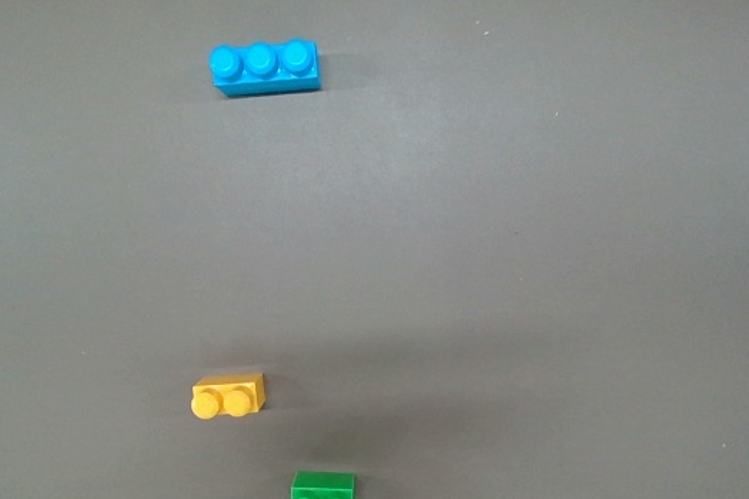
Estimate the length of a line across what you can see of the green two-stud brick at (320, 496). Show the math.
Physical size ≈ 6.1 cm
Endpoints: (291, 495), (352, 498)
Size in the image = sqrt((352 - 291)^2 + (498 - 495)^2) = 61 px
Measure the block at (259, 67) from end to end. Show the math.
Physical size ≈ 9.3 cm
Endpoints: (212, 72), (317, 63)
Size in the image = sqrt((317 - 212)^2 + (72 - 63)^2) = 105 px
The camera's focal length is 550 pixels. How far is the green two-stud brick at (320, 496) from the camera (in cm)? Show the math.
Distance = focal length * physical size / size in the image = 550 * 6.1 / 61 = 55.0 cm
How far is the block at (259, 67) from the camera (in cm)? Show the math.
Distance = focal length * physical size / size in the image = 550 * 9.3 / 105 = 48.7 cm
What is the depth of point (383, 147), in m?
0.54
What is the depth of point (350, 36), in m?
0.52
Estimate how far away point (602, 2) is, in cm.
50.9
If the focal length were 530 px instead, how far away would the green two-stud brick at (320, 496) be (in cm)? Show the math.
Distance = focal length * physical size / size in the image = 530 * 6.1 / 61 = 53.0 cm
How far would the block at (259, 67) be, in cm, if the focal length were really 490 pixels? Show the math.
Distance = focal length * physical size / size in the image = 490 * 9.3 / 105 = 43.4 cm
